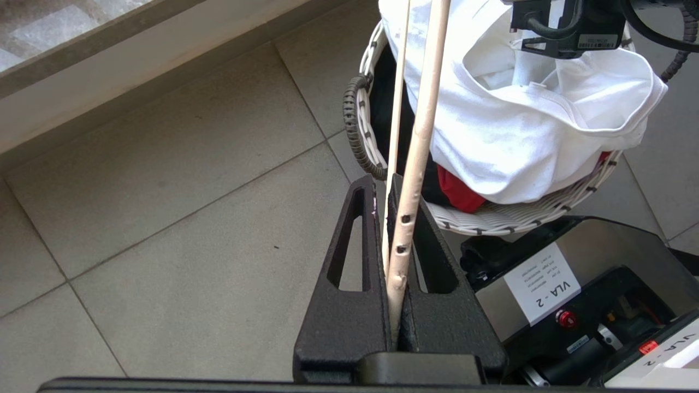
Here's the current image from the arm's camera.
Does sliding the white label across to the white garment at (537, 111) bring it closer to the camera or take it farther from the camera?
[A] farther [B] closer
B
On the screen, to get to the white garment at (537, 111), which vertical direction does the white label need to take?
[A] down [B] up
B
Hey, can you tell me if the white label is narrower than 10 inches?
[A] Yes [B] No
A
